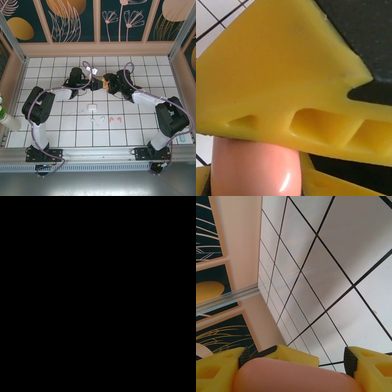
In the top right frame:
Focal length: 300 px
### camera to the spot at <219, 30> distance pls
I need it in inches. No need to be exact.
16in.

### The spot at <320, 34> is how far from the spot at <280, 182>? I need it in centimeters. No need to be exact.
3cm.

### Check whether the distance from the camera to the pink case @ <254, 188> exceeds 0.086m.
Nope.

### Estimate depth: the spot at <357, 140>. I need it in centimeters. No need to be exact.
7cm.

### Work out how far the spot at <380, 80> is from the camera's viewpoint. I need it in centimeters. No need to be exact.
5cm.

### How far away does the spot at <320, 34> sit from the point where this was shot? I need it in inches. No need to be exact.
2in.

